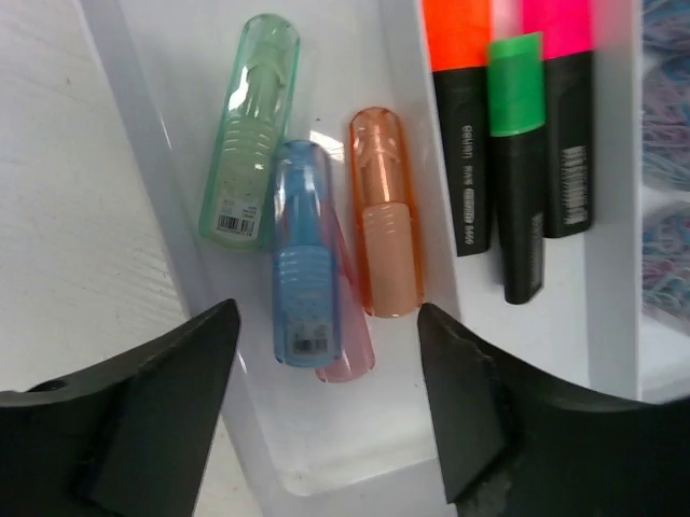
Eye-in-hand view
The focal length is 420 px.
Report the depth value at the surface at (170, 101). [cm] 15.6
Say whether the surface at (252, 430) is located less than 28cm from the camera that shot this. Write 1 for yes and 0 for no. 1
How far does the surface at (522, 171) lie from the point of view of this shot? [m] 0.159
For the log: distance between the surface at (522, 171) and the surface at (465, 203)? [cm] 2.4
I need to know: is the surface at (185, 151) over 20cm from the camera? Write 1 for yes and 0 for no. 0
